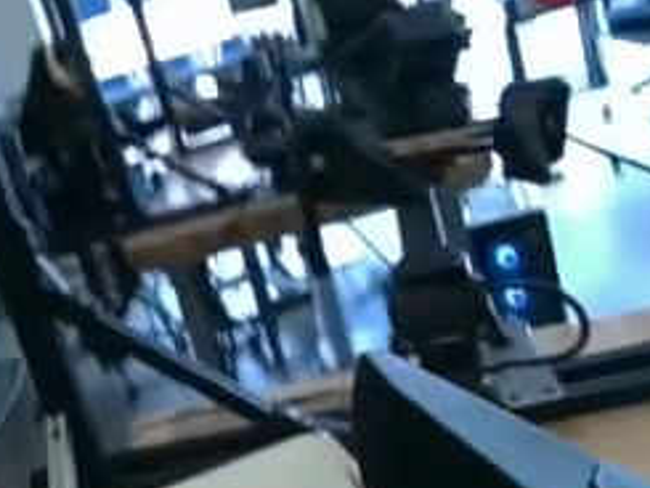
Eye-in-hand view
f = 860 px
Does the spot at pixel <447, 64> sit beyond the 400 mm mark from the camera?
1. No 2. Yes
2
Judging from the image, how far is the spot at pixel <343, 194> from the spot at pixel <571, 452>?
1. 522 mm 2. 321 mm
1
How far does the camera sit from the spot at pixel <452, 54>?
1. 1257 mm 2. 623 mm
2
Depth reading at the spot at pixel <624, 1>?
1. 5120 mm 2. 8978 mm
1
